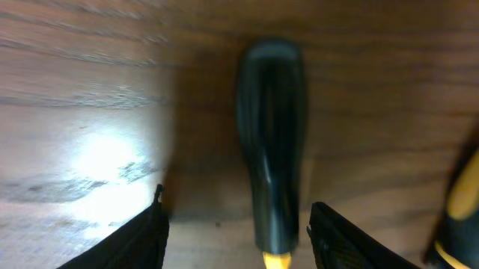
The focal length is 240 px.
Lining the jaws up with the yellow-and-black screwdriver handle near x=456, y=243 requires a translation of 93 mm right and 14 mm down.
